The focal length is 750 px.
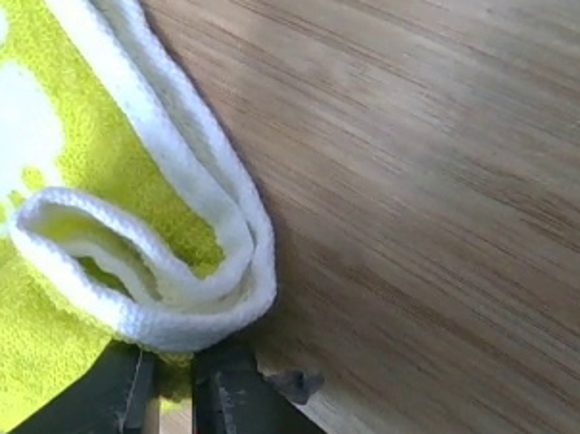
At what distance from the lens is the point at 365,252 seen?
12.0 centimetres

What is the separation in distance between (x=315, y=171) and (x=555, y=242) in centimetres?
3.8

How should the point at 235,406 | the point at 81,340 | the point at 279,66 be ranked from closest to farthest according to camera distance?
the point at 235,406
the point at 279,66
the point at 81,340

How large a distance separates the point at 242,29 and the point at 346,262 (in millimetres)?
41

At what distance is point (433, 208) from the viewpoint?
0.11 m

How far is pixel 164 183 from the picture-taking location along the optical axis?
0.13 metres

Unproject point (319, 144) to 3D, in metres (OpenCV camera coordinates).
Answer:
(0.004, -0.011, 0.119)

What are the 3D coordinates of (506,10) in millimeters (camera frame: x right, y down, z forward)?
(26, -25, 95)

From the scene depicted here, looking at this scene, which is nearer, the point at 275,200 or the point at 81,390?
the point at 81,390

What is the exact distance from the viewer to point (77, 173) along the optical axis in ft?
0.46

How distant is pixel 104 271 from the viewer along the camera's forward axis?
0.14 metres

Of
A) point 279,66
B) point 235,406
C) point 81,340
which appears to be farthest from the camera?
point 81,340

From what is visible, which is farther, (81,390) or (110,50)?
(110,50)

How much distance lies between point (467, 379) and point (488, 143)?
0.04 m

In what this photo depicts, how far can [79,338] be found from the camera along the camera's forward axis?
0.482 feet

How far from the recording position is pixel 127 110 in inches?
5.13

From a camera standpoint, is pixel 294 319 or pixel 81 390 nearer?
pixel 81 390

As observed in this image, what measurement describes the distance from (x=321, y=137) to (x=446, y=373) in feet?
0.13

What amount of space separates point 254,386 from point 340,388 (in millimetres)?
31

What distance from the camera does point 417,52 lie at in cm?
10.4

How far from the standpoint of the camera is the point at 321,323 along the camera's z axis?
131mm

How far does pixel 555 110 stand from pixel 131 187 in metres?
0.07

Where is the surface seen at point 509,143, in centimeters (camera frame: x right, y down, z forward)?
(2.8, -0.9, 10.0)
